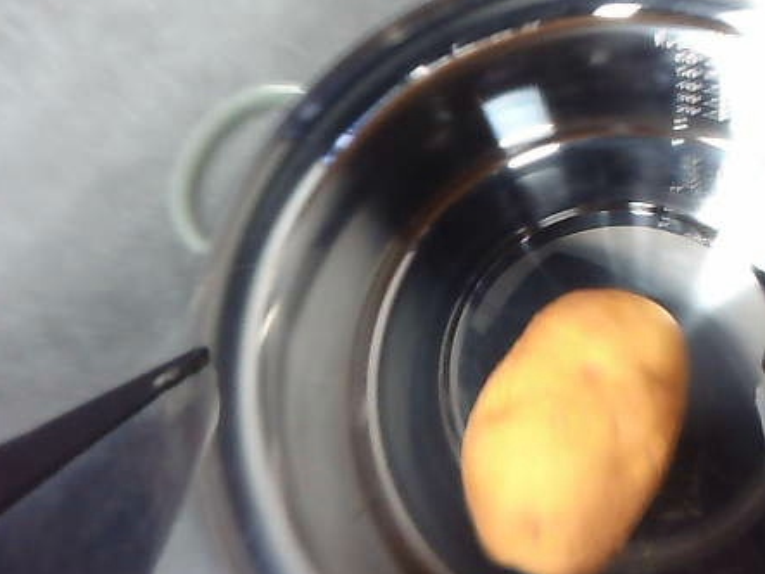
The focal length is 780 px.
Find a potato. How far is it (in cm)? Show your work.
Position in the image: (579, 431)
Endpoints: (506, 568), (642, 296)
Apparent span = √((642 − 506)² + (568 − 296)²) = 304 px
Physical span ≈ 9.0 cm
Depth = focal length × physical span ÷ apparent span = 780 × 9.0 ÷ 304 = 23.1 cm
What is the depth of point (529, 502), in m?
0.222
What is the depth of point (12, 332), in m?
0.406
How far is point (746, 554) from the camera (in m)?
0.254
